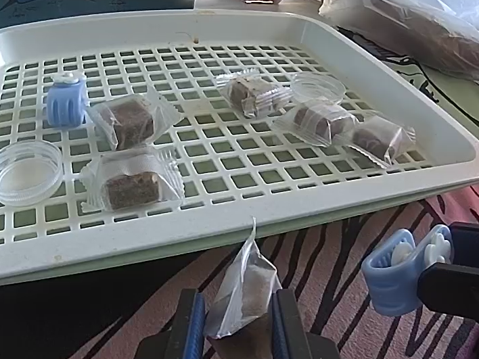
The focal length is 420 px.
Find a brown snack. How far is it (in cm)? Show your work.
Pixel: (127, 190)
Edges: (105, 194), (160, 185)
Size in pixels = sqrt((160 - 105)^2 + (194 - 185)^2) = 56 px
True size ≈ 2.5 cm
Depth = focal length * true size / size in pixels = 420 * 2.5 / 56 = 18.8 cm
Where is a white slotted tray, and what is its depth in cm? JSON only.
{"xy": [239, 170], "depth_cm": 22.0}
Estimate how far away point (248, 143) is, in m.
0.241
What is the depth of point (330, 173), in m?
0.229
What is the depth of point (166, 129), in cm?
22.1
